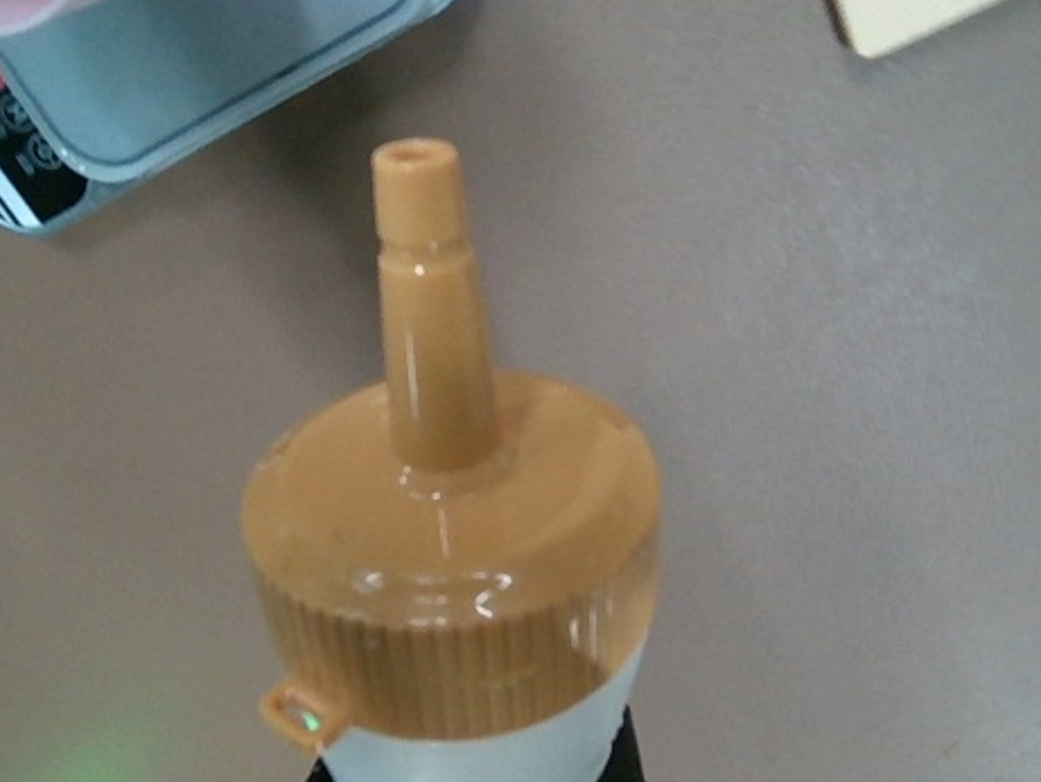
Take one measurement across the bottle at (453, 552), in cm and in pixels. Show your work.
True size: about 4.7 cm
Edges: (249, 552), (655, 552)
Size in pixels = 655 - 249 = 406 px
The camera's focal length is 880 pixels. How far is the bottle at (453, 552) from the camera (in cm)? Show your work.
Distance from the camera = focal length * true size / size in pixels = 880 * 4.7 / 406 = 10.2 cm
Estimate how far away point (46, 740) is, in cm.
49.1
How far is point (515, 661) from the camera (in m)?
0.09
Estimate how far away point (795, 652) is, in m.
0.41
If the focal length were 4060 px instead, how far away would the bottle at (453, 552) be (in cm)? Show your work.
Distance from the camera = focal length * true size / size in pixels = 4060 * 4.7 / 406 = 47.0 cm
